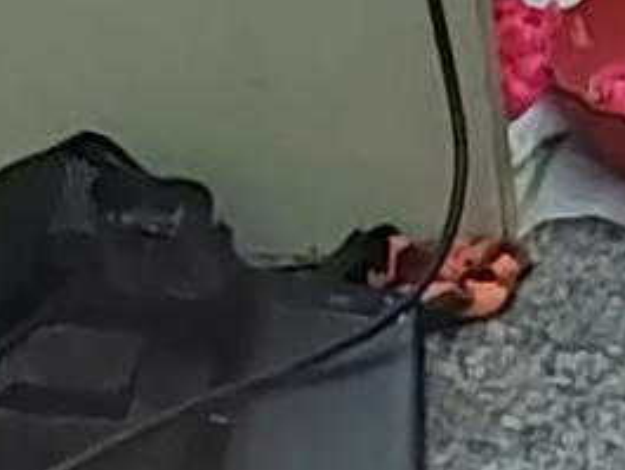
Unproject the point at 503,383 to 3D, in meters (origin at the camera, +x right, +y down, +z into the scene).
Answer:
(0.080, 0.062, 0.670)

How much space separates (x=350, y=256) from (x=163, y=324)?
0.416 ft

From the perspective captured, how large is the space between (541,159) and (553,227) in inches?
2.34

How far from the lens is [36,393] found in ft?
1.940

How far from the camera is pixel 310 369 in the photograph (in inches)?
24.23

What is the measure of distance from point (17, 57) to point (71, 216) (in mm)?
208

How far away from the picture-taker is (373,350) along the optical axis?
63.0 cm

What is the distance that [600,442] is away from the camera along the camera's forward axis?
2.031ft

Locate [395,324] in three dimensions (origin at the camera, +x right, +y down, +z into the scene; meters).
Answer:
(0.033, 0.036, 0.640)

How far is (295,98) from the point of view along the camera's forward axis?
36.44 inches

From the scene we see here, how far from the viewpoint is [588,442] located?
0.620 meters

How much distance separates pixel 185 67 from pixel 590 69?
0.223 metres

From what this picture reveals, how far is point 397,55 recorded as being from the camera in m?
0.897

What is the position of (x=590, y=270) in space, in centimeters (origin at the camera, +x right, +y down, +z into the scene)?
(12.9, 1.6, 74.0)

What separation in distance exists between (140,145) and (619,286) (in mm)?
345

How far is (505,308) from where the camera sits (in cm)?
71.8

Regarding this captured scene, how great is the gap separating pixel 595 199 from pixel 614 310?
0.082 meters

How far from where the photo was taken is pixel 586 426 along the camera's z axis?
0.631 m
